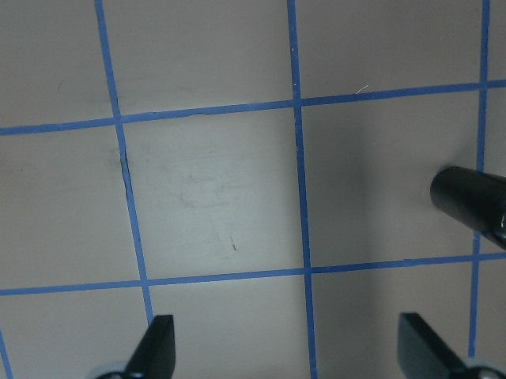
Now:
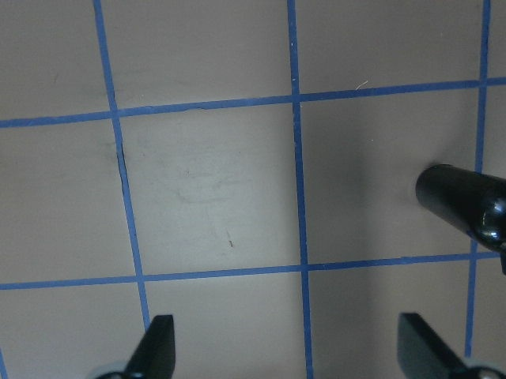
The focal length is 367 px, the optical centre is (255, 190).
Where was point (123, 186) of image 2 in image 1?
[127, 192]
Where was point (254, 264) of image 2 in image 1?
[257, 268]
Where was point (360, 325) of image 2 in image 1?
[364, 327]
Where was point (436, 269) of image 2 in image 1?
[439, 271]
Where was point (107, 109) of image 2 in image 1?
[111, 115]
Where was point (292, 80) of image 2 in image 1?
[293, 84]
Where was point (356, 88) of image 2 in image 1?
[357, 92]
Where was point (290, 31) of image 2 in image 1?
[291, 36]
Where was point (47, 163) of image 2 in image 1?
[51, 169]
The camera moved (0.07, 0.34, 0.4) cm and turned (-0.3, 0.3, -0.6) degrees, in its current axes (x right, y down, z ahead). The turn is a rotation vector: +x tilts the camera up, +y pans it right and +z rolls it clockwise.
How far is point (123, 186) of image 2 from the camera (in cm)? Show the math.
Same point in image 1: (127, 192)
Lens distortion: small
With the camera's turn undone = (127, 192) rotated by (0.3, -0.3, 0.6) degrees = (125, 189)
Shift in y = 189 − 186 = 3 px, too small to triangulate
Estimated depth ≈ 50.7 cm
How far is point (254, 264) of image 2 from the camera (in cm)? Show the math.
Same point in image 1: (257, 268)
Lens distortion: small
With the camera's turn undone = (257, 268) rotated by (0.3, -0.3, 0.6) degrees = (254, 266)
Shift in y = 266 − 264 = 2 px, too small to triangulate
Estimated depth ≈ 52.9 cm
